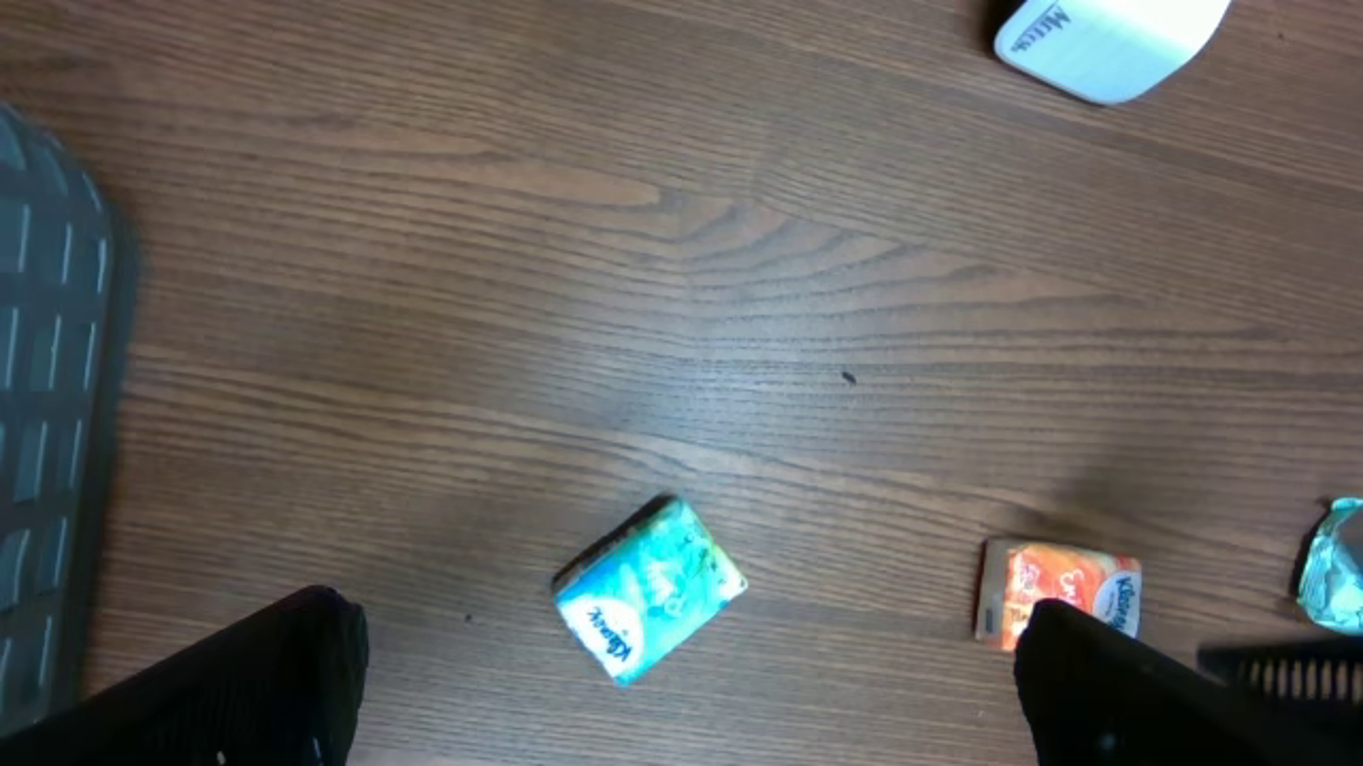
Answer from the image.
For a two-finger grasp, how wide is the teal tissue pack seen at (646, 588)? Just about 7.5 cm.
